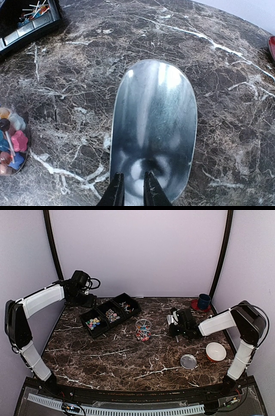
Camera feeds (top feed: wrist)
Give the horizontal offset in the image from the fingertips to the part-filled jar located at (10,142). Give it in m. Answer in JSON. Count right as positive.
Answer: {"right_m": -0.129}
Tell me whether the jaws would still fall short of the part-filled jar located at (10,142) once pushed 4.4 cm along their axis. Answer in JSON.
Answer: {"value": false}
